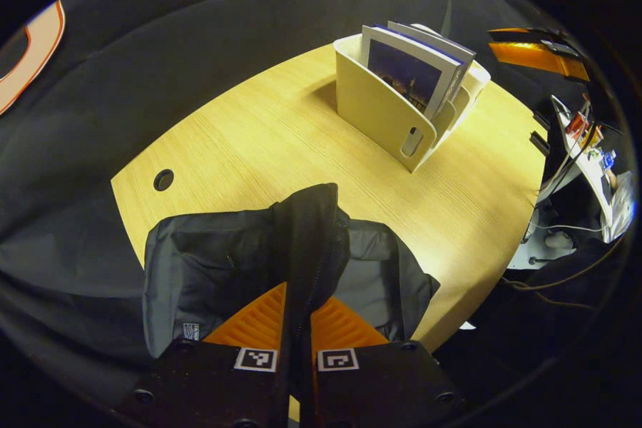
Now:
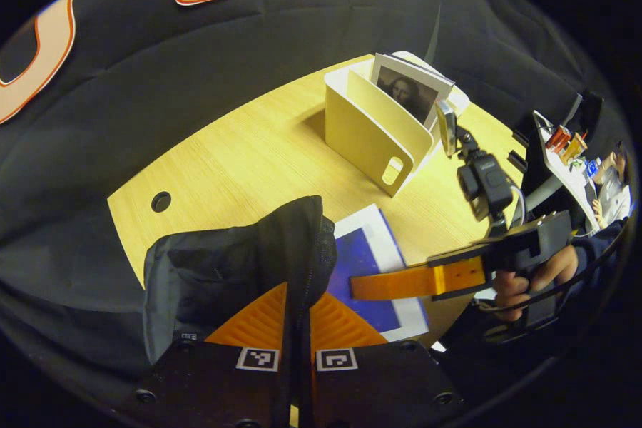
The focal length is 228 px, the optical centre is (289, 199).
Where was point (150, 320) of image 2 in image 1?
[151, 309]
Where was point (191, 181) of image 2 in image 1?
[195, 157]
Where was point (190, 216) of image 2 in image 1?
[193, 194]
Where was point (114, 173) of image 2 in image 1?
[115, 154]
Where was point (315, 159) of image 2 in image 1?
[328, 131]
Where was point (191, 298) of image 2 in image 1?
[195, 286]
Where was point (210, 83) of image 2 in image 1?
[211, 56]
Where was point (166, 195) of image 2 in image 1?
[169, 172]
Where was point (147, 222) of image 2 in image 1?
[149, 202]
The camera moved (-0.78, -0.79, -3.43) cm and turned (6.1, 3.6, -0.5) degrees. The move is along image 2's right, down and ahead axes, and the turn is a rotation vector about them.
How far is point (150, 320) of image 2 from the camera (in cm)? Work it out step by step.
In image 1: (151, 309)
Lens distortion: too large to triangulate
Depth ≈ 25.7 cm
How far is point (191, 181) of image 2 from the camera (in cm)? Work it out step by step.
In image 1: (195, 157)
Lens distortion: too large to triangulate
Depth ≈ 48.9 cm
